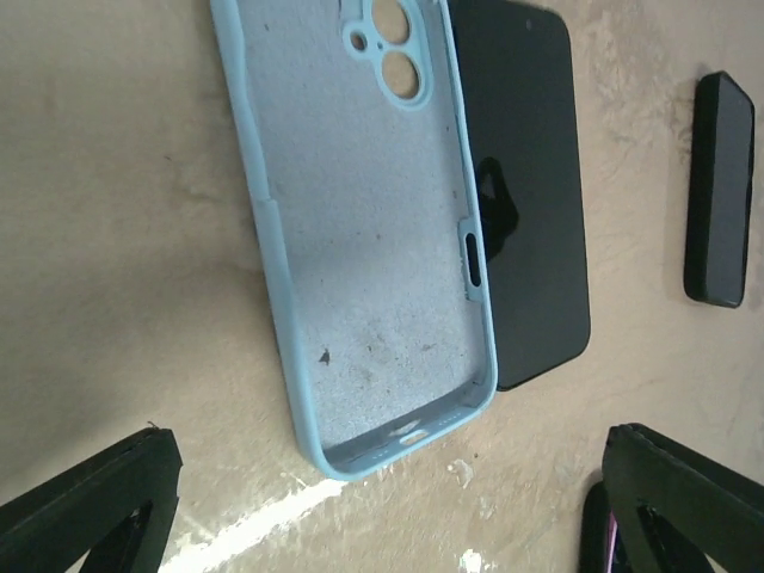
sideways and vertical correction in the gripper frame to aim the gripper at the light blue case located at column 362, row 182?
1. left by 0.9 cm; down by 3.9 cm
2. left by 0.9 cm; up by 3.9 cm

2.

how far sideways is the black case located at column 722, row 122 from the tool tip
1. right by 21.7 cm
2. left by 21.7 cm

1.

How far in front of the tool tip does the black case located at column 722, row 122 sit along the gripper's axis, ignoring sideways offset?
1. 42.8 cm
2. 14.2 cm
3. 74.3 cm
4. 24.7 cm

4.

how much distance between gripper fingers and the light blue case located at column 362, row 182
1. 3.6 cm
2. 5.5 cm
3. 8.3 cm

3.

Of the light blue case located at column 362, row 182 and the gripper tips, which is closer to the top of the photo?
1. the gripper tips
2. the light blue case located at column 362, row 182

2.

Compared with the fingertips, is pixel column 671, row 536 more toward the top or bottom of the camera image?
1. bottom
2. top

1.

